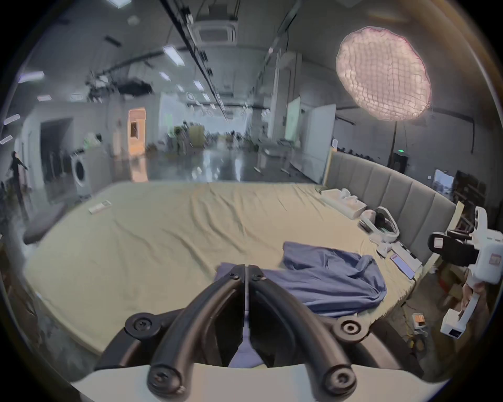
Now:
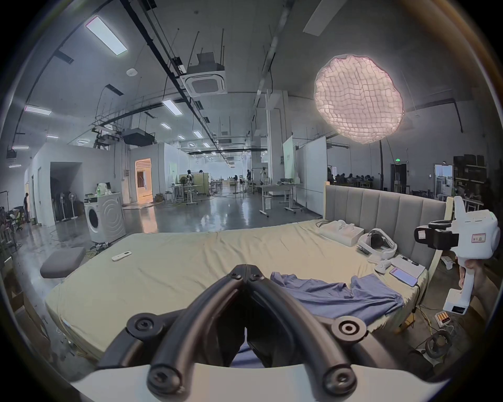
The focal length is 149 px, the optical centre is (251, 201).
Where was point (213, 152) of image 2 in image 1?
[212, 106]
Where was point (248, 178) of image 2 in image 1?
[245, 134]
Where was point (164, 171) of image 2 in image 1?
[158, 122]
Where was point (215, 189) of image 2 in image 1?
[210, 143]
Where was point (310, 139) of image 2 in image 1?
[317, 106]
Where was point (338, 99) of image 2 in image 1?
[363, 67]
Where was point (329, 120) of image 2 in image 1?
[348, 86]
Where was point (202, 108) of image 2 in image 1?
[207, 59]
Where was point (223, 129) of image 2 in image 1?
[226, 82]
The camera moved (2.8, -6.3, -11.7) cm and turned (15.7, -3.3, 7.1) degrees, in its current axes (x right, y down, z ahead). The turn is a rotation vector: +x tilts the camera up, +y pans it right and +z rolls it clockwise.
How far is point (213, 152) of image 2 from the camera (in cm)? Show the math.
In image 1: (212, 106)
Lens distortion: too large to triangulate
Depth: about 724.0 cm
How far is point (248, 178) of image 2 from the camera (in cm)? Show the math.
In image 1: (245, 134)
Lens distortion: small
Without the rotation = (245, 134) rotated by (-15.7, 3.3, -7.1) degrees = (249, 179)
Disparity in x = 249 - 248 = 1 px, too small to triangulate
Depth: about 712.0 cm
